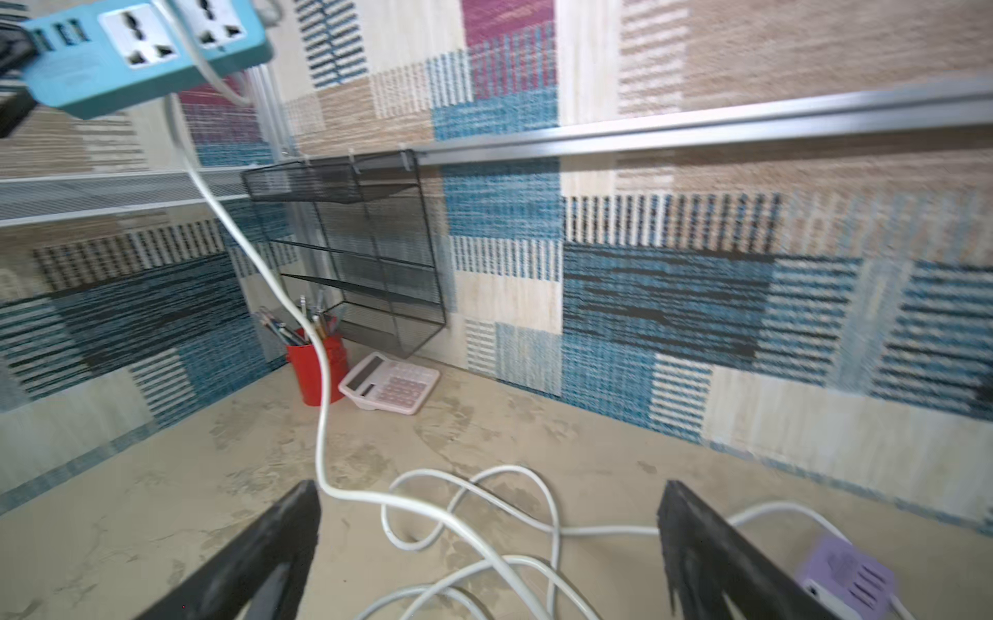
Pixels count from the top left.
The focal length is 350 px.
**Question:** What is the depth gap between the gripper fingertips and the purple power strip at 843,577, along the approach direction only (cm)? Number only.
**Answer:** 11.1

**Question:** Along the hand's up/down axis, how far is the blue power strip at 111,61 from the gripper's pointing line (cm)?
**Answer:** 12.4 up

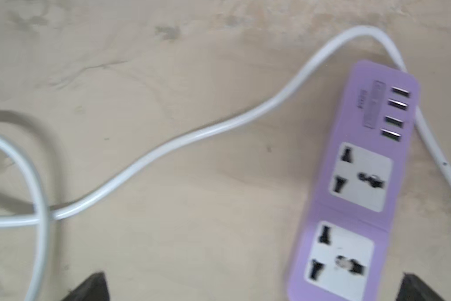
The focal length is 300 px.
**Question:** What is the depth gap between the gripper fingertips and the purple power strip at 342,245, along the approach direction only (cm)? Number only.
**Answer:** 6.9

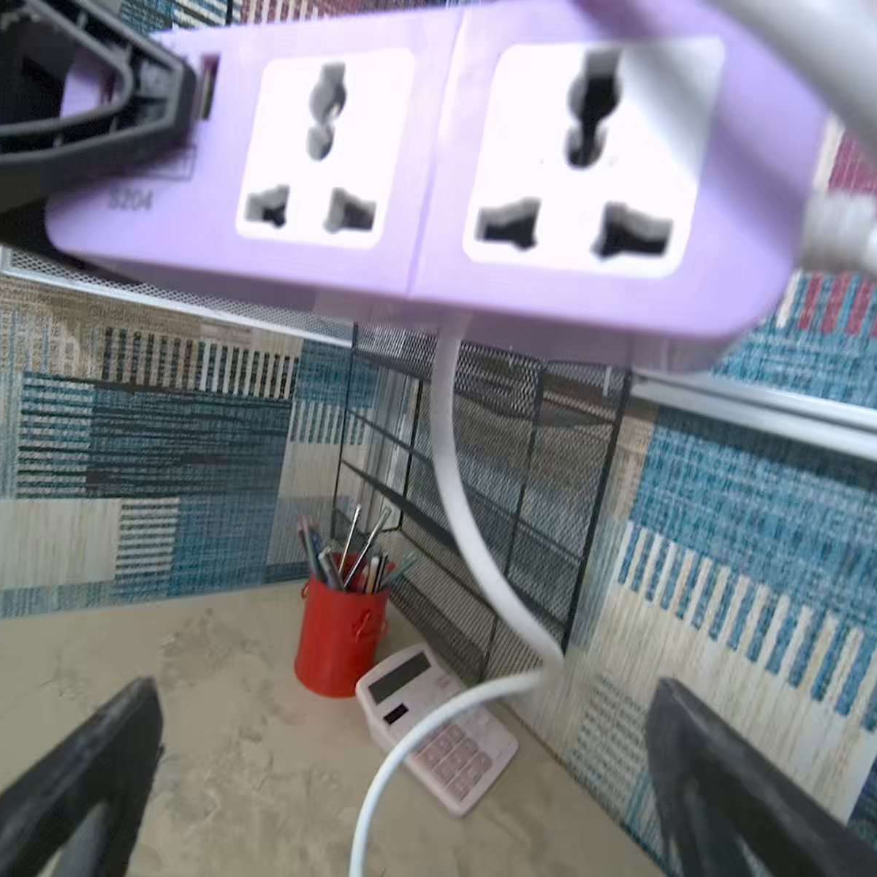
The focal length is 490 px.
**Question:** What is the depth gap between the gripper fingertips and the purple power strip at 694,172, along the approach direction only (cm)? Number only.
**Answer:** 2.1

